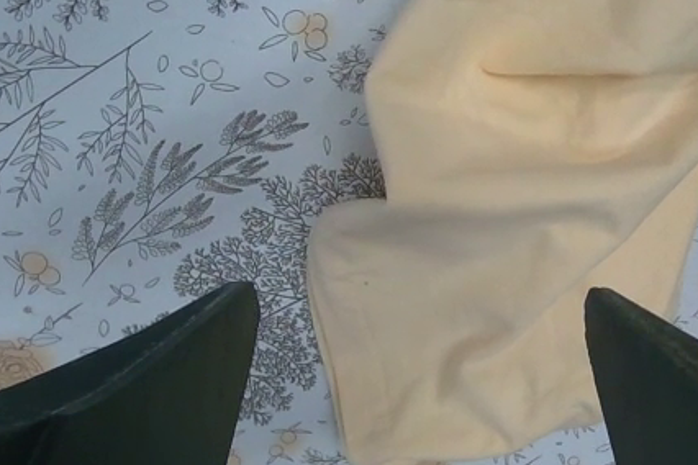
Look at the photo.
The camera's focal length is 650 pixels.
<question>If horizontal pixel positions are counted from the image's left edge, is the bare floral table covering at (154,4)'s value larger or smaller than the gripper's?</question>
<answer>smaller</answer>
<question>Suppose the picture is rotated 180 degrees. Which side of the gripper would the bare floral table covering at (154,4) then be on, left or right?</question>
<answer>right</answer>
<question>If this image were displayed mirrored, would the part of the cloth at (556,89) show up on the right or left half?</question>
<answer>left</answer>
